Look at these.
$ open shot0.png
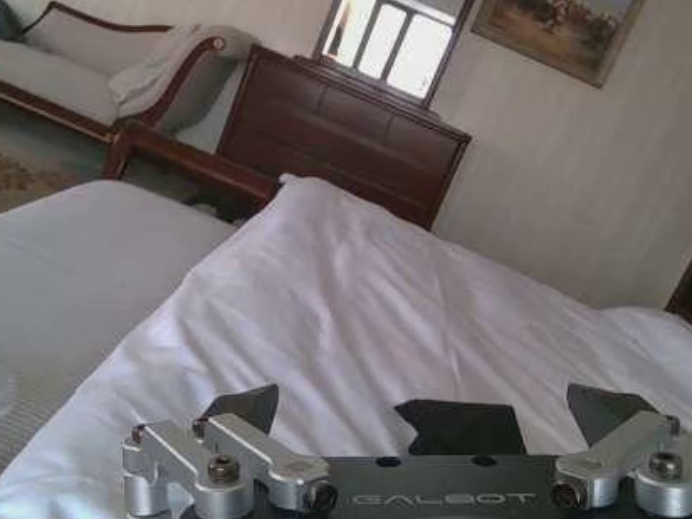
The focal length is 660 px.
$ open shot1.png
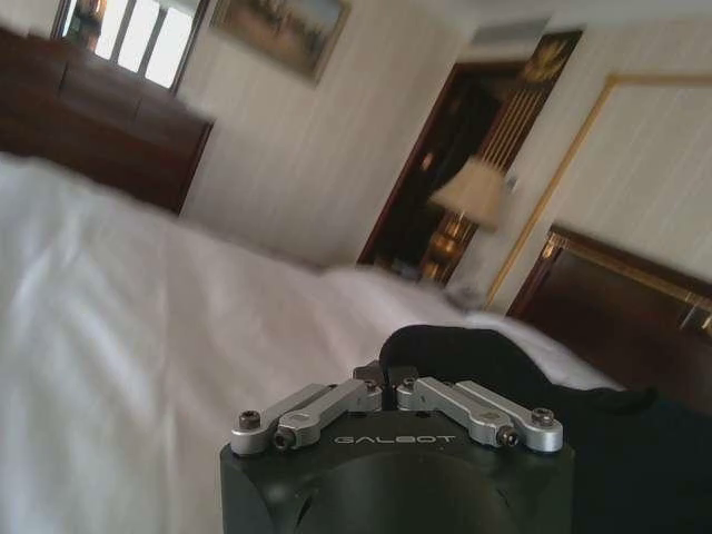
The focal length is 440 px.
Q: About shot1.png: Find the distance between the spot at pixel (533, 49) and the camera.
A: Roughly 276 cm.
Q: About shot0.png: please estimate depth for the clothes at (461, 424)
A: It's 73 cm away.
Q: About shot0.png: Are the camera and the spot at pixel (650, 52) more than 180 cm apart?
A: yes
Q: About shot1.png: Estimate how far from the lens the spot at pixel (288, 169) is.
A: 332 cm, roughly.
